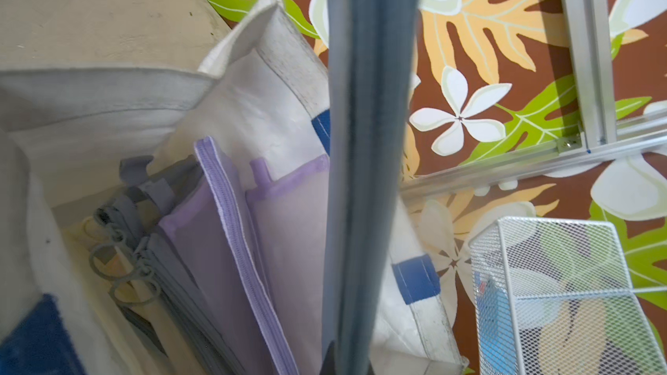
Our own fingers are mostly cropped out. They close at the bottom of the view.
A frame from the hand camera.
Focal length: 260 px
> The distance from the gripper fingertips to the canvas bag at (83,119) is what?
12.5 cm
